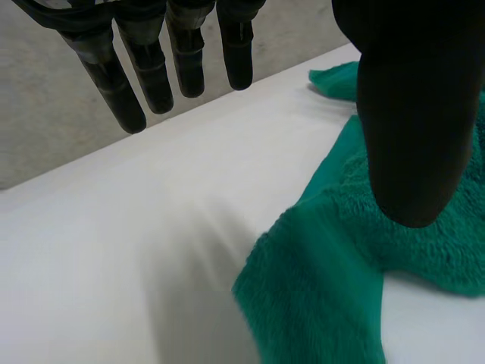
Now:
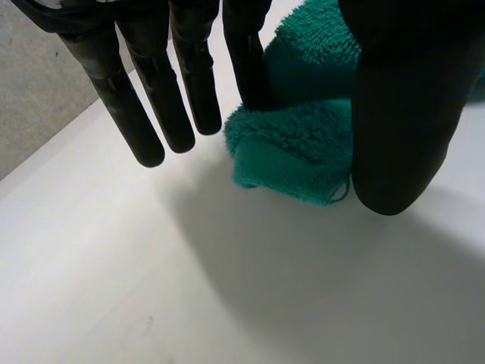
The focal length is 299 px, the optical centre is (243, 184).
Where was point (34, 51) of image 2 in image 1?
[76, 94]
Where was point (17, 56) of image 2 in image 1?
[60, 95]
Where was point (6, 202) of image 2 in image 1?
[7, 214]
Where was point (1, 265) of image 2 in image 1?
out of view
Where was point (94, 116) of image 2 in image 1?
[107, 158]
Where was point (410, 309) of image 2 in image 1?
out of view
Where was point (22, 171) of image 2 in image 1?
[29, 188]
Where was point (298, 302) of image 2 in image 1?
out of view
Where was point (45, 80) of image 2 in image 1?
[76, 117]
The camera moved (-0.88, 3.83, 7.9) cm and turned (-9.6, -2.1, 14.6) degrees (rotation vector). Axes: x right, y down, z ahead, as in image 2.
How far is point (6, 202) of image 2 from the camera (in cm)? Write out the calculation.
Match in image 1: (7, 214)
Lens distortion: small
With the camera's turn undone = (7, 214) rotated by (9.6, 2.1, -14.6) degrees = (36, 219)
Disparity in x = 36 − 6 = 30 px
Pixels from centre = 36 − 243 = -207 px
Depth = (focal length × move right − pixels from centre × move ahead) ÷ disparity = (299 × (-0.88) − (-207) × 7.9) ÷ 30 = (-263.12 − (-1635.3)) ÷ 30 = 1372.18 ÷ 30 = 45.7 cm
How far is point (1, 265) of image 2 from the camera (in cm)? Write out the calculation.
Match in image 1: out of view, so can't triangulate
Depth by eye ≈ 36.1 cm
